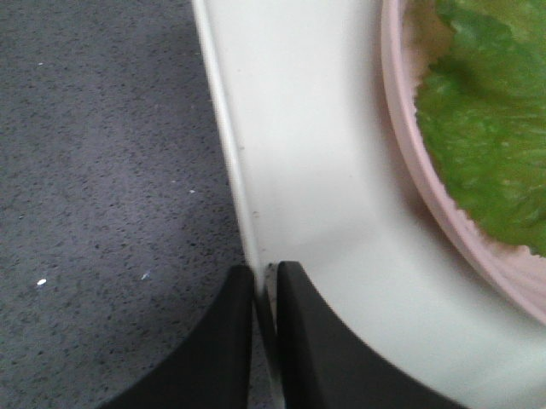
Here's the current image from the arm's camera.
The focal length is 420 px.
Can you tell how far pixel column 273, row 331 is from the camera?
A. 63 mm
B. 114 mm
Answer: B
From the camera, how far is pixel column 103, row 50?
A. 333 mm
B. 488 mm
Answer: A
Find which of pixel column 81, row 54 and pixel column 397, row 99 lies farther from the camera.
A. pixel column 397, row 99
B. pixel column 81, row 54
Answer: B
Pixel column 513, row 209 nearer to the lens than pixel column 108, row 72?
A. Yes
B. No
Answer: A
